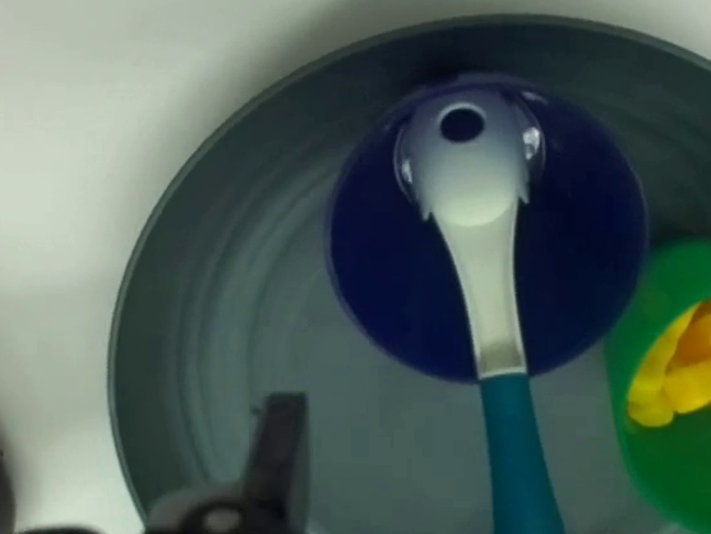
distance camera point (x=128, y=441) 311 millimetres
Depth of point (x=212, y=408) from the viewer? 328 millimetres
Which is the more faraway one, point (x=336, y=118) or point (x=407, y=323)? point (x=336, y=118)
How much more distant than point (x=599, y=183) is point (x=238, y=267)? 66 millimetres
Depth reading at point (x=481, y=295)? 239 millimetres
